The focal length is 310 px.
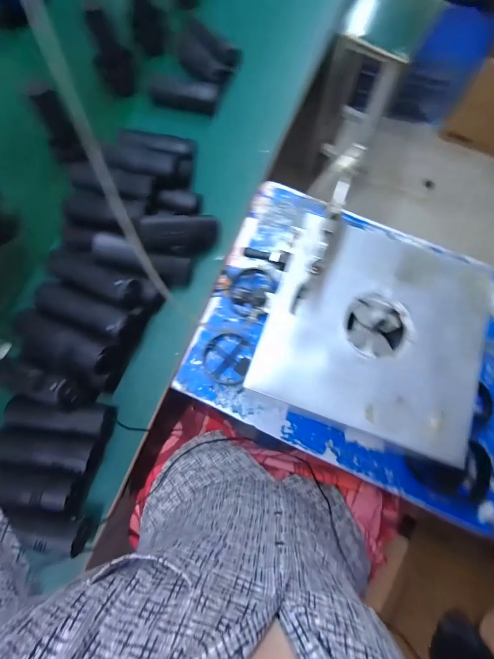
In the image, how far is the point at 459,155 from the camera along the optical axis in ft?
4.95

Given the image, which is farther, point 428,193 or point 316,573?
point 428,193

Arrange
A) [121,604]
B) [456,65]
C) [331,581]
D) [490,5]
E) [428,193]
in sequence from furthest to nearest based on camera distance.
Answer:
1. [428,193]
2. [456,65]
3. [490,5]
4. [331,581]
5. [121,604]

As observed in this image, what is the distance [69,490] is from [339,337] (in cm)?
47.6

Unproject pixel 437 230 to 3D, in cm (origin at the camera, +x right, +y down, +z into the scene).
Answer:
(101.8, -53.0, 165.6)

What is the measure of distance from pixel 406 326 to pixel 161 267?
0.43 meters

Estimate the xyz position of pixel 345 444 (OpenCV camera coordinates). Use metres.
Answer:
(0.177, 0.207, 0.561)

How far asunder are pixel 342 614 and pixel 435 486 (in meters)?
0.36

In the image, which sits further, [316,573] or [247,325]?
[247,325]

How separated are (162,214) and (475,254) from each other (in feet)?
5.51

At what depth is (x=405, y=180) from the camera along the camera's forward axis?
168.9 cm

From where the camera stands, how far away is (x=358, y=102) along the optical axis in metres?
1.33

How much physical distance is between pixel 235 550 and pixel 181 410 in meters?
0.42

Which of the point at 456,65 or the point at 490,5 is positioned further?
the point at 456,65

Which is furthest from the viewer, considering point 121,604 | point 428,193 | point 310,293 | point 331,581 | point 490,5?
point 428,193

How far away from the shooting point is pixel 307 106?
106.6cm

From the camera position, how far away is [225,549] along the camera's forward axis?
0.33 m

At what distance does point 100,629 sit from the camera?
0.22 m

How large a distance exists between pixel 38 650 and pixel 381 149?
6.847 ft

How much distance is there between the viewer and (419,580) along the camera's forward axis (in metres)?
0.73

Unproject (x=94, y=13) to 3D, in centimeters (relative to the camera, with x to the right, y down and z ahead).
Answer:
(-31.8, -65.9, 64.6)

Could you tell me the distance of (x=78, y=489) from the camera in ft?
1.64

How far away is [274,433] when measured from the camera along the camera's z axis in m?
0.57
